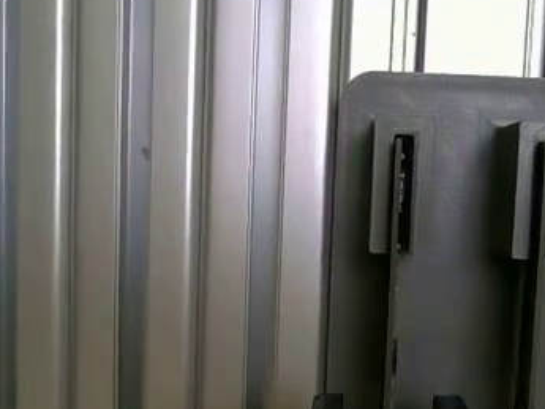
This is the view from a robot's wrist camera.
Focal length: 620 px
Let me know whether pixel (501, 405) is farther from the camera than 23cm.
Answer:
nope
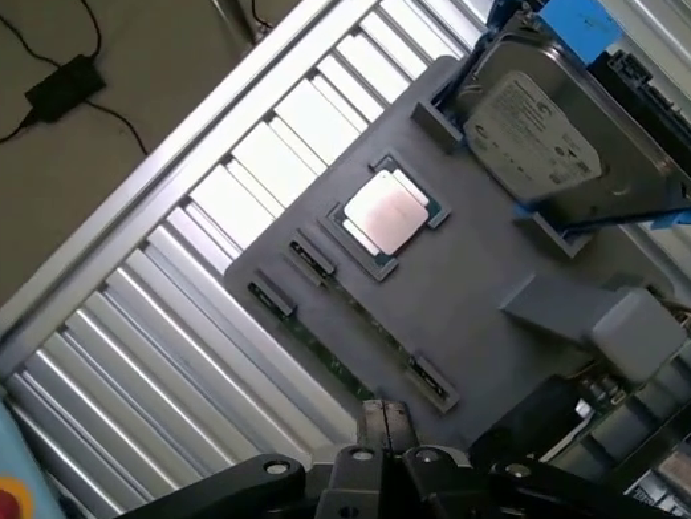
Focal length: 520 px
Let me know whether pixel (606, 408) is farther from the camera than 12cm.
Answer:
yep
